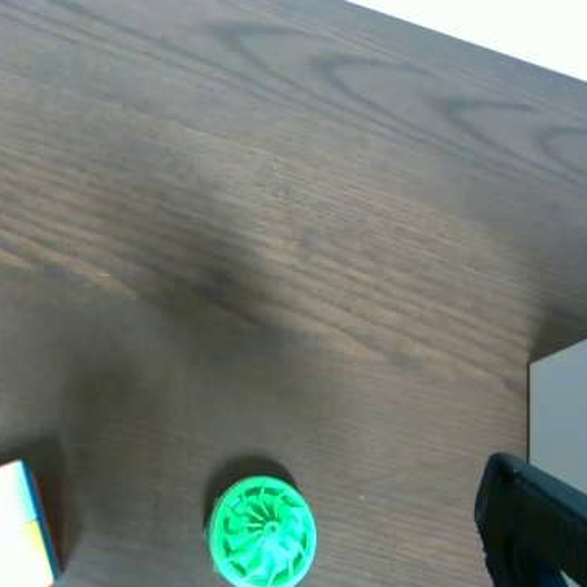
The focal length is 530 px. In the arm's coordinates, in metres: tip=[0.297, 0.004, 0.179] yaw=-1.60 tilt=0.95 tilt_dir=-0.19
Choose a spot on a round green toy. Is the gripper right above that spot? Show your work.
Round green toy: pixel (263, 522)
Spot straight below the gripper: (130, 536)
Gap right in the picture ≈ 0.061 m
Gap up in the picture ≈ 0.006 m
Picture right, in the arm's axes = (cos(yaw), sin(yaw)) = (cos(-1.60), sin(-1.60)) = (-0.029, -1.000)
Picture up, in the arm's axes = (-sin(yaw), cos(yaw)) = (1.000, -0.029)
Move = gap right × picture right + gap up × picture up = 0.061 × (-0.029, -1.000) + 0.006 × (1.000, -0.029) = (0.004, -0.061) m
New position = tip + move = (0.297, 0.004) + (0.004, -0.061) = (0.301, -0.057) m
Distance to move = √(0.004² + (-0.061)²) = 0.061 m
Lined up (within 0.02 m)? 0.061 ≥ 0.02, so no
